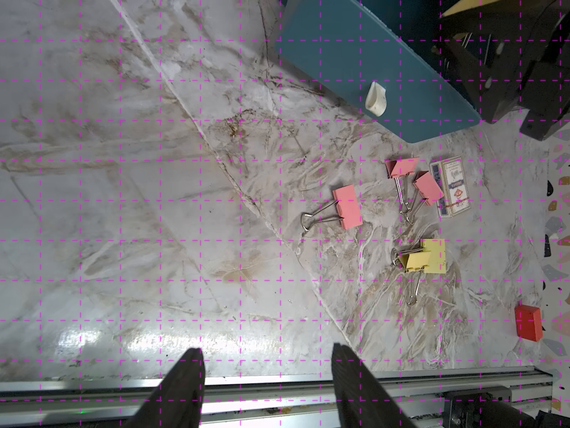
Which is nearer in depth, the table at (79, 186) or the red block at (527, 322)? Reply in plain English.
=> It looks like the table is nearer.
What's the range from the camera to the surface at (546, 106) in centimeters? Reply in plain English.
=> Maybe 15.0 centimeters.
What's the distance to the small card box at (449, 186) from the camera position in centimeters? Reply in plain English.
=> 40.8 centimeters, roughly.
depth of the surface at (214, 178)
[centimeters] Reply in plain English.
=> It's 24.8 centimeters away.
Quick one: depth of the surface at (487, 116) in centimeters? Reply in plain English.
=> The depth is 18.3 centimeters.
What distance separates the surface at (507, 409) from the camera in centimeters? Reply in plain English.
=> It's about 42.0 centimeters away.
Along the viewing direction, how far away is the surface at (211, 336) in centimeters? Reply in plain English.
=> 23.7 centimeters.
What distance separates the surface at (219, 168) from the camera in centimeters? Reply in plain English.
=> Approximately 25.1 centimeters.
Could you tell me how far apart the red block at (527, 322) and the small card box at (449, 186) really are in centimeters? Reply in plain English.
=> ~35.0 centimeters
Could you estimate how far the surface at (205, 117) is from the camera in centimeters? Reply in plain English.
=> 24.7 centimeters or so.
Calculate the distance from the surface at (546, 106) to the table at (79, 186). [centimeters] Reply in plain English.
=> That's roughly 32.8 centimeters.
